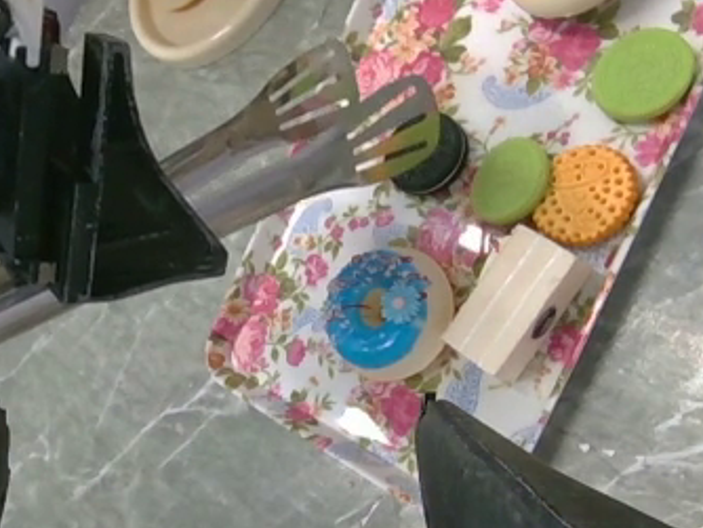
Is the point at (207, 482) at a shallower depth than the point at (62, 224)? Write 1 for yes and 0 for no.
0
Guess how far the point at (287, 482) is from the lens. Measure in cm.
46.6 cm.
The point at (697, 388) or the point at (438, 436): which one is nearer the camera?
The point at (438, 436).
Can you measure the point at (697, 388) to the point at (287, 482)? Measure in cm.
21.9 cm.
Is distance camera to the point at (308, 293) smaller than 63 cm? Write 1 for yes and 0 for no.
1
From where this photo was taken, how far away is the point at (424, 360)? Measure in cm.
41.8 cm.
